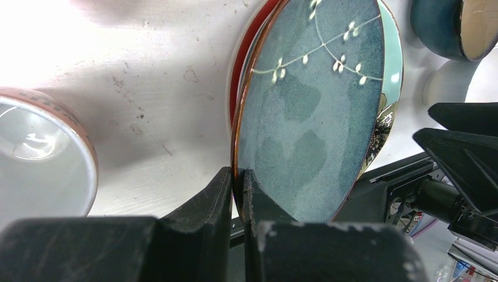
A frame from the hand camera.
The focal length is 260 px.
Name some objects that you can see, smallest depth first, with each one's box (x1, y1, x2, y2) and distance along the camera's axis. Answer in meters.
1. white cup: [0, 88, 97, 231], 0.171 m
2. dark teal mug: [410, 0, 498, 62], 0.269 m
3. white cup: [423, 48, 498, 107], 0.324 m

